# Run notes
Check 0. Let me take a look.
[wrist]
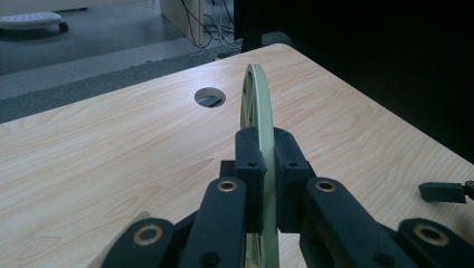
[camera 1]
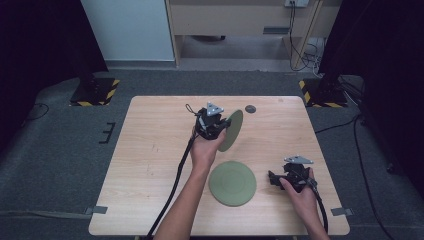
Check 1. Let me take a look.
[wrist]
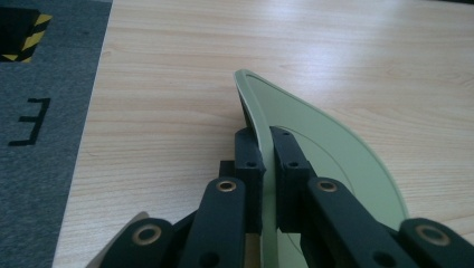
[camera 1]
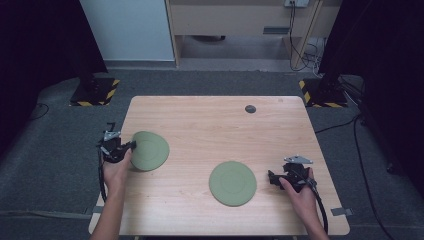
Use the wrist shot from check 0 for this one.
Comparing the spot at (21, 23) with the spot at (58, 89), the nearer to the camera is the spot at (58, 89).
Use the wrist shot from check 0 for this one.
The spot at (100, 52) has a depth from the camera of one hundred forty-five centimetres.
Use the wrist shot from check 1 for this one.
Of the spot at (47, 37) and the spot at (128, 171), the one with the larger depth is the spot at (47, 37).
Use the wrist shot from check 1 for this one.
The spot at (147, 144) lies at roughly seventeen centimetres from the camera.
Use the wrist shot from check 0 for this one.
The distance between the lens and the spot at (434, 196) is twenty-nine centimetres.
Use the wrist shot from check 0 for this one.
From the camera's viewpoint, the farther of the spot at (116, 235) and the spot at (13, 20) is the spot at (13, 20).
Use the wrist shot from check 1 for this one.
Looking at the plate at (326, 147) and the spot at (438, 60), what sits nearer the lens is the plate at (326, 147).
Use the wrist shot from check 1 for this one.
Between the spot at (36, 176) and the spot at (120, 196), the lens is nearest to the spot at (120, 196).
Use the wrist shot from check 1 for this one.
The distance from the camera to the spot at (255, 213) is eight centimetres.
